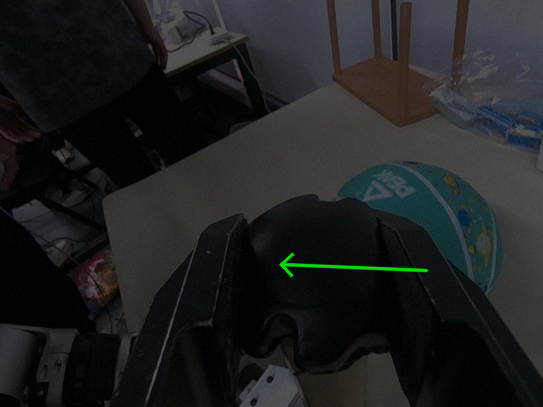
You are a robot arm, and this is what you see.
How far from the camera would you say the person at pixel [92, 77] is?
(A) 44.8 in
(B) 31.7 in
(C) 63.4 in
(B)
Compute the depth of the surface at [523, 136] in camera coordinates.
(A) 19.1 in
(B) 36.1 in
(A)
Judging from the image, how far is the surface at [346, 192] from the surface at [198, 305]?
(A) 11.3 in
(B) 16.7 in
(A)
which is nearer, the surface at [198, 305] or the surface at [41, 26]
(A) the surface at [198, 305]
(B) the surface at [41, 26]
(A)
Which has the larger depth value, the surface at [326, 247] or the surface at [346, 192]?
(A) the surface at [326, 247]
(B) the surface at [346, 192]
(B)
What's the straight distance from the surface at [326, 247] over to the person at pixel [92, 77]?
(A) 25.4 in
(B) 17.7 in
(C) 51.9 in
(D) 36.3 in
(D)
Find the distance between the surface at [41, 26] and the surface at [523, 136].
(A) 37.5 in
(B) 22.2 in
(A)
